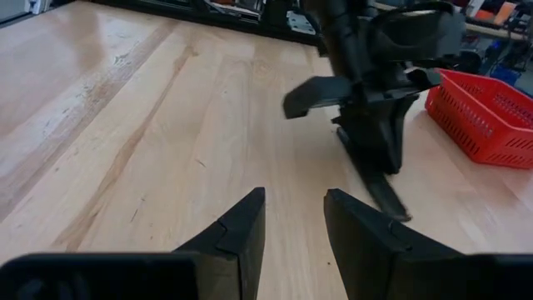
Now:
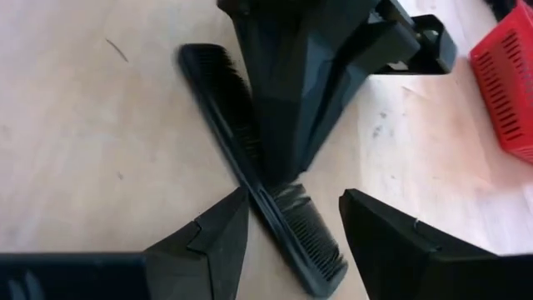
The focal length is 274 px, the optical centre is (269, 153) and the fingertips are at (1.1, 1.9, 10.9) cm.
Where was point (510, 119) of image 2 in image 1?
[467, 140]
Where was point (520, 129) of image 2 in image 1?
[476, 144]
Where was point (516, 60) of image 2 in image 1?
[455, 104]
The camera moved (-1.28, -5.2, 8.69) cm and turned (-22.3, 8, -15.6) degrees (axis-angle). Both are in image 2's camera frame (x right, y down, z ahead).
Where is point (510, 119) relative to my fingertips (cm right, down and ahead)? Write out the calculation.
In image 1: (467, 140)
Lens distortion: small
With the camera's turn undone = (467, 140) rotated by (22.3, -8, 15.6) degrees = (434, 83)
Parallax in x = 434 - 510 = -76 px
Pixels from centre = 434 - 269 = 165 px
Depth = (focal length * move right - pixels from centre * move ahead) / parallax = (274 * (-1.28) - 165 * 8.69) / (-76) = (-350.72 - 1433.85) / (-76) = -1784.57 / (-76) = 23.5 cm
Right of the camera: about 21.0 cm
Down from the camera: about -2.9 cm
From the fingertips = (right, down, depth) - fingertips = (21.0, -2.9, 23.5) - (1.1, 1.9, 10.9) = (19.9, -4.8, 12.6) cm
Between the fingers? no
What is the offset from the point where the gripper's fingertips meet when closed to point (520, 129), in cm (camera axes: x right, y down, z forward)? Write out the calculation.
In image 1: (476, 144)
Lens distortion: small
With the camera's turn undone = (476, 144) rotated by (22.3, -8, 15.6) degrees = (439, 89)
Parallax in x = 439 - 520 = -81 px
Pixels from centre = 439 - 269 = 170 px
Depth = (focal length * move right - pixels from centre * move ahead) / parallax = (274 * (-1.28) - 170 * 8.69) / (-81) = (-350.72 - 1477.3) / (-81) = -1828.02 / (-81) = 22.6 cm
Right of the camera: about 21.0 cm
Down from the camera: about -2.0 cm
From the fingertips = (right, down, depth) - fingertips = (21.0, -2.0, 22.6) - (1.1, 1.9, 10.9) = (19.9, -3.9, 11.7) cm
Between the fingers? no
